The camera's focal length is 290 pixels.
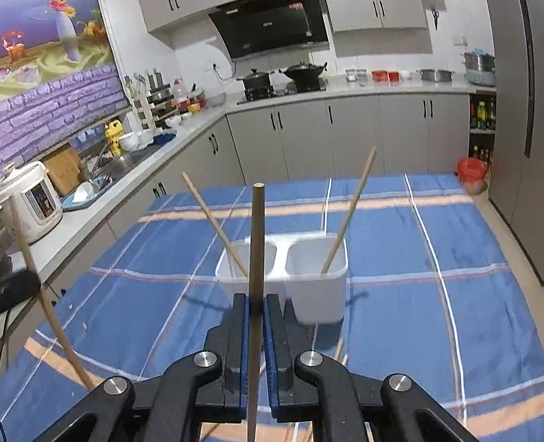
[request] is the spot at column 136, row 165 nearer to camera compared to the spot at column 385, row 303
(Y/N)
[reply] N.
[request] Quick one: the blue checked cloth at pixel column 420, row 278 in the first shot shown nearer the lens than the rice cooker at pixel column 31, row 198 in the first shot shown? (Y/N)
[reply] Y.
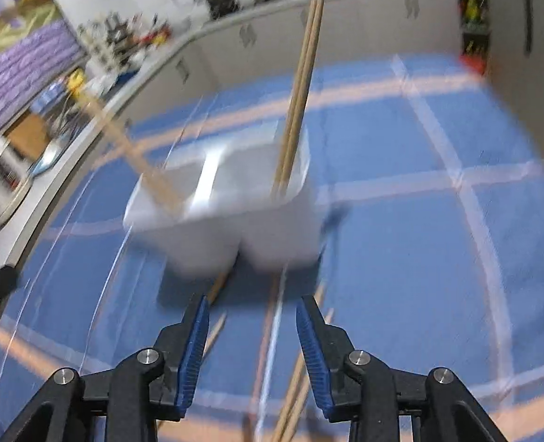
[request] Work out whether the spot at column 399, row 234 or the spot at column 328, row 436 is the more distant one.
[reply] The spot at column 399, row 234.
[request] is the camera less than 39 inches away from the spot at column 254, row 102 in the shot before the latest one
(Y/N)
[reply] N.
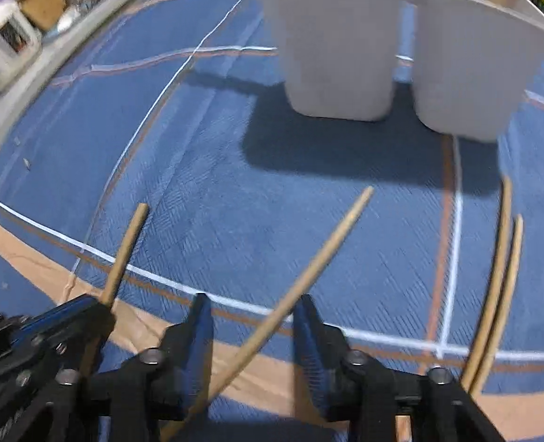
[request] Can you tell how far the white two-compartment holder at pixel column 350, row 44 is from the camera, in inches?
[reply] 4.3 inches.
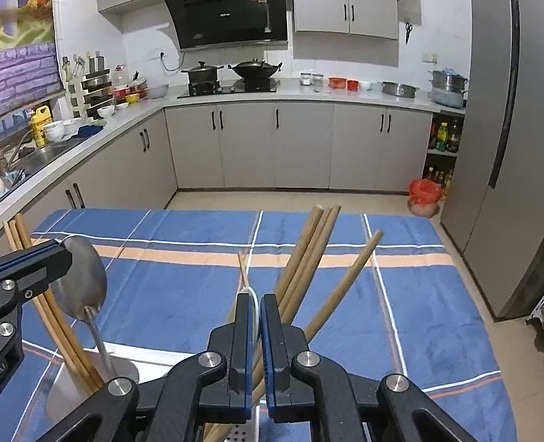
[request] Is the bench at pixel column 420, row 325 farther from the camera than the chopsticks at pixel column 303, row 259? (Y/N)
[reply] Y.
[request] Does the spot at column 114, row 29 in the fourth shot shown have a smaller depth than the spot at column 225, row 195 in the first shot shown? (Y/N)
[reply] N.
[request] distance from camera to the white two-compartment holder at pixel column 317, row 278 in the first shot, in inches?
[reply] 11.9 inches.
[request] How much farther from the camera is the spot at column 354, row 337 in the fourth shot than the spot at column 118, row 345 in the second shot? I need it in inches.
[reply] 2.0 inches.
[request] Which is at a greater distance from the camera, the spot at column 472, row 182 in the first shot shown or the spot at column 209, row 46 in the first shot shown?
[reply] The spot at column 209, row 46 in the first shot shown.
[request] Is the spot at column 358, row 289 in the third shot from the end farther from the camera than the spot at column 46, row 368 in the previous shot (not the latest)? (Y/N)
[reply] Y.
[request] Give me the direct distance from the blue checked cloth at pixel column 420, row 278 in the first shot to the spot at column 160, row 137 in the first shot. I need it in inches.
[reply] 63.1 inches.
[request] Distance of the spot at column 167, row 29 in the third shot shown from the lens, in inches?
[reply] 10.9 inches.
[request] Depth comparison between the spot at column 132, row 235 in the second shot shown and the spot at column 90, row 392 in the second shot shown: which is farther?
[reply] The spot at column 132, row 235 in the second shot shown.
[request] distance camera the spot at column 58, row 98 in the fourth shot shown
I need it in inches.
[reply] 54.0 inches.
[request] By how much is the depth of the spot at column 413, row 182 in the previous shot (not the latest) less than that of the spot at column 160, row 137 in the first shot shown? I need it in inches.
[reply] 56.8 inches.
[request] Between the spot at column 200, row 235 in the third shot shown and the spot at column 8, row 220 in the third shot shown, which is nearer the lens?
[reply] The spot at column 200, row 235 in the third shot shown.
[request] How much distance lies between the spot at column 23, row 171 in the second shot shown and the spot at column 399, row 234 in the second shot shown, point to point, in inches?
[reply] 47.3 inches.
